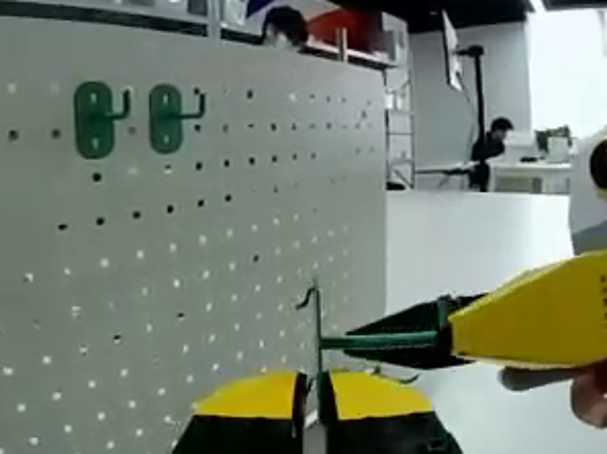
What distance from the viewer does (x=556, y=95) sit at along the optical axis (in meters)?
4.635

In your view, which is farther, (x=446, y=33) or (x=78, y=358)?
(x=446, y=33)

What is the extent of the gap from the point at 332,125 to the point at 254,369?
0.236 meters

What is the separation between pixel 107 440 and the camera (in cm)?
25.0

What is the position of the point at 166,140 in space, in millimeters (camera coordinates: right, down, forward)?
(-89, -55, 266)

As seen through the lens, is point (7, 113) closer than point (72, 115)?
Yes

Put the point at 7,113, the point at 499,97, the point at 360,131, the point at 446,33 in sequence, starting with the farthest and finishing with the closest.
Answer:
the point at 499,97 > the point at 446,33 > the point at 360,131 > the point at 7,113

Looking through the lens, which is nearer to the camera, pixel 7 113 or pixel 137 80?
pixel 7 113

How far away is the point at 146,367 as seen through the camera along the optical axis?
0.273 meters

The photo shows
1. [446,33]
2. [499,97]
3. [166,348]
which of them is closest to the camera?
[166,348]

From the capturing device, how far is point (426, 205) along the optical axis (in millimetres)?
1690

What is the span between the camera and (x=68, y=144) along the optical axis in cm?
21.4

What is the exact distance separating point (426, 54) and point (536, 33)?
1.550 meters

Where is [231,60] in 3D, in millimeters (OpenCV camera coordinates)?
(-53, -122, 299)

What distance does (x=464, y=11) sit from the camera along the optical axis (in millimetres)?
4796

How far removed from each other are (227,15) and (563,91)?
14.134ft

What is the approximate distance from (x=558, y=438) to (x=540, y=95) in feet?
18.038

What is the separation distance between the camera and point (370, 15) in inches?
170.84

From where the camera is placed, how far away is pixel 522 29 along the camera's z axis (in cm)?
463.9

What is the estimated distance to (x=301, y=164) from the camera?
377 millimetres

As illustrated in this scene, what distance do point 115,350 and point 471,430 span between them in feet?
1.150

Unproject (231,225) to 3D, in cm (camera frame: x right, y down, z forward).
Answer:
(-5.4, 0.0, 32.2)

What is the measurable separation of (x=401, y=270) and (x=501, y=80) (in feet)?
16.300
